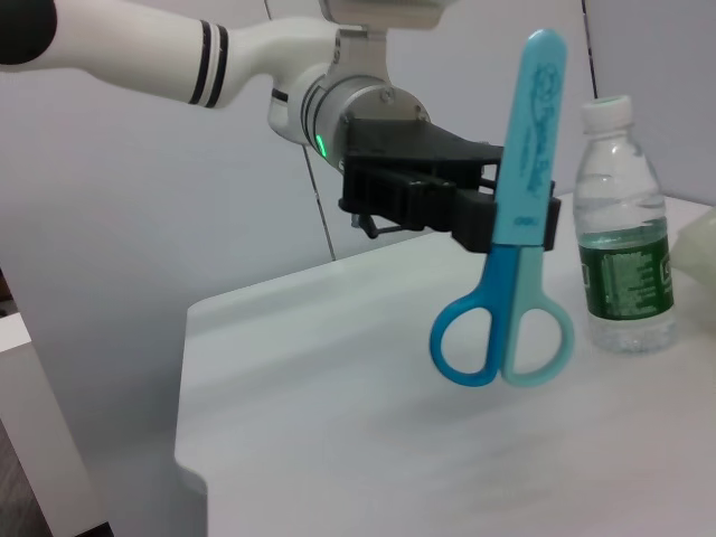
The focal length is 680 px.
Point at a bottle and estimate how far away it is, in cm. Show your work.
Position in the image: (621, 246)
Edge pixels: (607, 98), (634, 353)
Size in pixels = sqrt((634 - 607)**2 + (353 - 98)**2) = 256 px
Physical size ~ 17.9 cm
Distance = focal length * physical size / size in pixels = 680 * 17.9 / 256 = 47.5 cm
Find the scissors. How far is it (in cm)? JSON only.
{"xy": [516, 213], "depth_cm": 30.9}
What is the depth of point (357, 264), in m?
0.865
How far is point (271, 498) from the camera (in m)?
0.423
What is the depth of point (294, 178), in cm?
88.4
